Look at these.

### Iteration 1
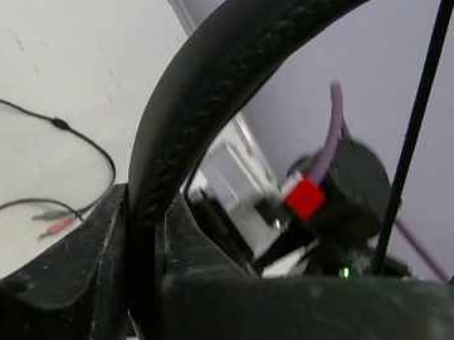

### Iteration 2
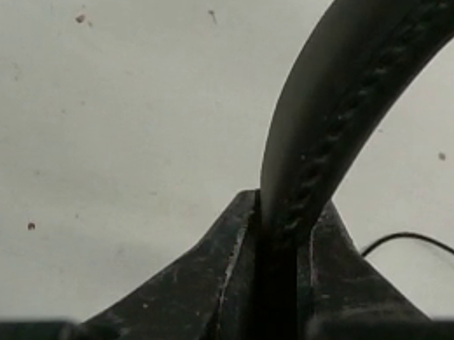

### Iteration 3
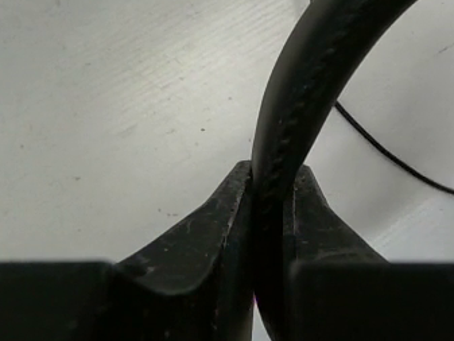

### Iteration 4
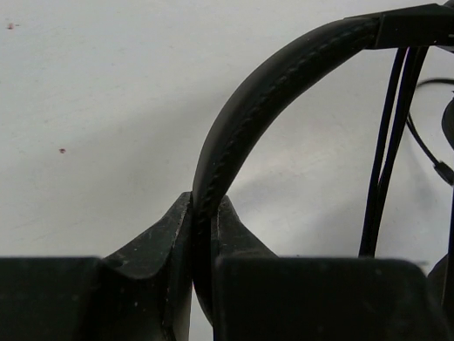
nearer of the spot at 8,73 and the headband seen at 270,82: the headband seen at 270,82
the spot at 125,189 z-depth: 295 millimeters
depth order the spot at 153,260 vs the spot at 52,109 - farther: the spot at 52,109
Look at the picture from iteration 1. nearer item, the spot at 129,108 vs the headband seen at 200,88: the headband seen at 200,88
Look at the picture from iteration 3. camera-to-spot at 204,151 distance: 312 millimeters
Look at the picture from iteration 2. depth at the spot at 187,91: 477 millimeters
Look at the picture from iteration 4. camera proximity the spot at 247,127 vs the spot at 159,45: the spot at 247,127
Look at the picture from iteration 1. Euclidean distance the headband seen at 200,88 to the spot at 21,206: 485 millimeters
